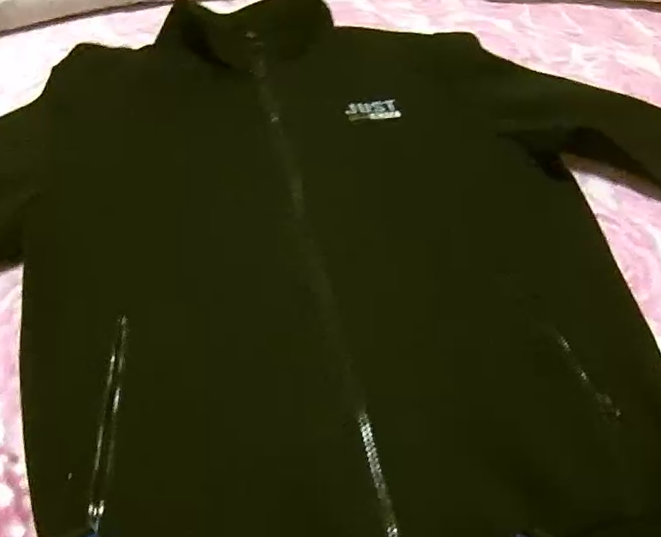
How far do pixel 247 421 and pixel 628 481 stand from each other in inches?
10.43

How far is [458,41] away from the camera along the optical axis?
0.65 metres

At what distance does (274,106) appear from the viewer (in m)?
0.59

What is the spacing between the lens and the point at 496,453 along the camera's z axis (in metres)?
0.40

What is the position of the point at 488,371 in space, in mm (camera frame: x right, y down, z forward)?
(111, 70, 441)

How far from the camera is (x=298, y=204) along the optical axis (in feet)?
1.70

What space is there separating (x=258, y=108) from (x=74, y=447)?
1.133ft

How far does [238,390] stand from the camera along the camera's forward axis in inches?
16.45

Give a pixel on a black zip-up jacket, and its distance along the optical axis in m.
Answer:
(286, 301), 0.462 m

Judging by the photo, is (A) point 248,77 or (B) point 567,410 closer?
(B) point 567,410

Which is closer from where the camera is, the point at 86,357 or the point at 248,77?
the point at 86,357

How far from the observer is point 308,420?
40.8 centimetres

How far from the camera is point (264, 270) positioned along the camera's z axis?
1.566 feet

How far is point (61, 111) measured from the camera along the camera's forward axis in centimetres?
57.4

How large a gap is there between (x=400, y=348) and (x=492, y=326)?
2.90 inches

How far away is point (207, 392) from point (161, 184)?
0.19 m

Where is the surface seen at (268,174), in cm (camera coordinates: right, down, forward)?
(-5.1, -7.8, 53.6)
